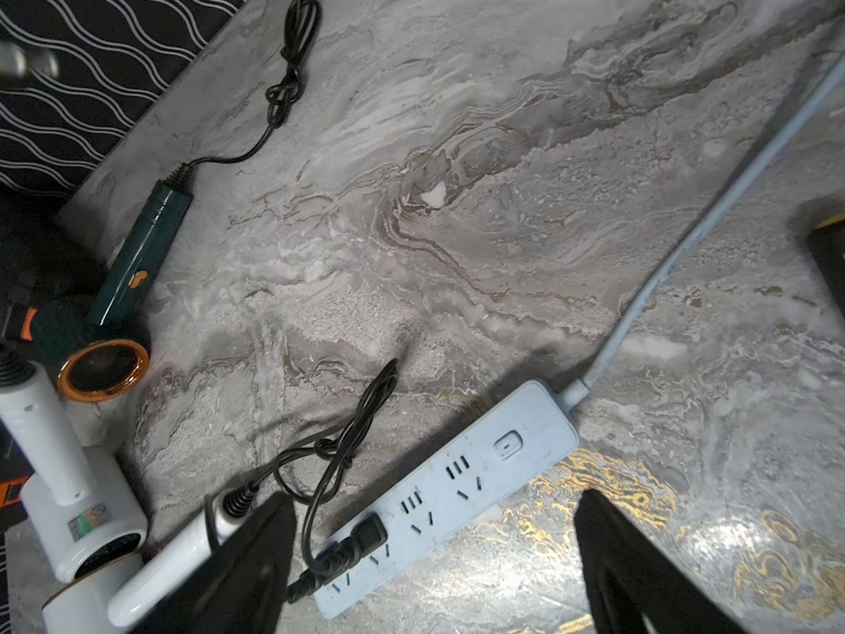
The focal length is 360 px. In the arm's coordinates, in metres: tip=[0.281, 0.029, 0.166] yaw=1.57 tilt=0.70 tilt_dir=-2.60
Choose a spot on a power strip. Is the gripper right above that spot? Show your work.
Power strip: pixel (528, 440)
Spot straight below the gripper: (525, 427)
Gap right in the picture ≈ 0.001 m
Gap up in the picture ≈ -0.007 m
Picture right, in the arm's axes = (cos(yaw), sin(yaw)) = (cos(1.57), sin(1.57)) = (0.001, 1.000)
Picture up, in the arm's axes = (-sin(yaw), cos(yaw)) = (-1.000, 0.001)
Move = gap right · picture right + gap up · picture up = 0.001 · (0.001, 1.000) + (-0.007) · (-1.000, 0.001) = (0.007, 0.001) m
Target = tip + move = (0.281, 0.029) + (0.007, 0.001) = (0.288, 0.030) m
Distance to move = √(0.007² + 0.001²) = 0.007 m
Lined up (within 0.02 m)? 0.007 < 0.02, so yes
